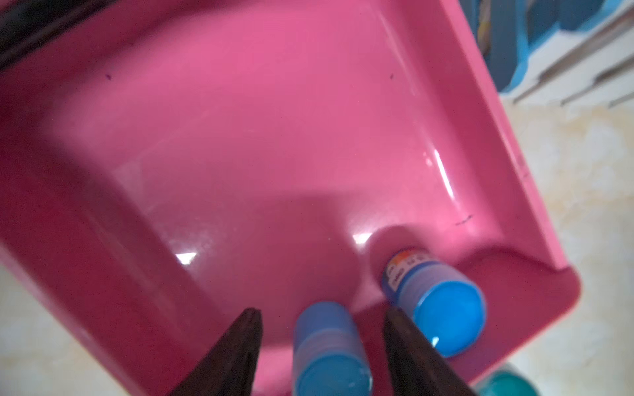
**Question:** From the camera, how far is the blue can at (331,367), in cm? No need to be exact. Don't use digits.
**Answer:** nine centimetres

